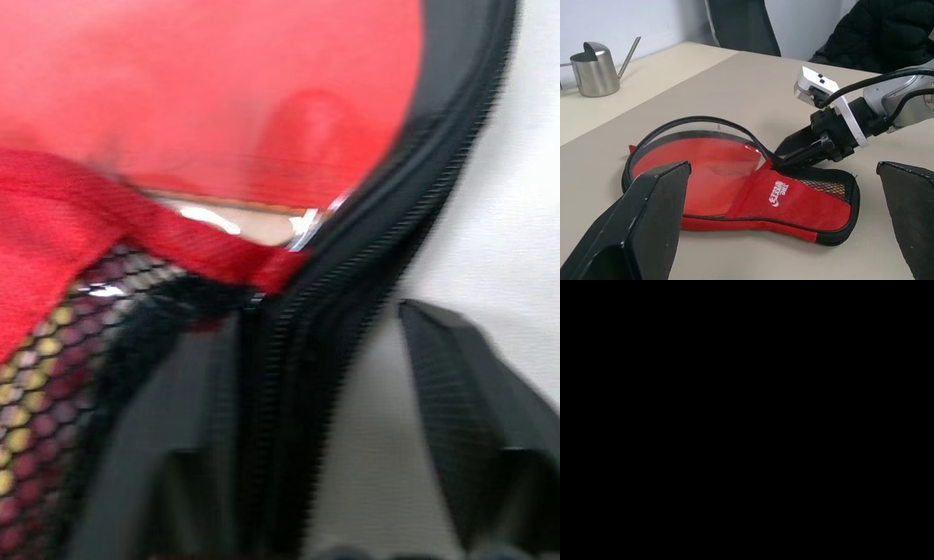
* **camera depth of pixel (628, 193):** 7.2cm.
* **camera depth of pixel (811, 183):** 34.3cm.
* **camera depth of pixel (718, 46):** 99.2cm.
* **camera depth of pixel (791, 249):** 28.7cm.
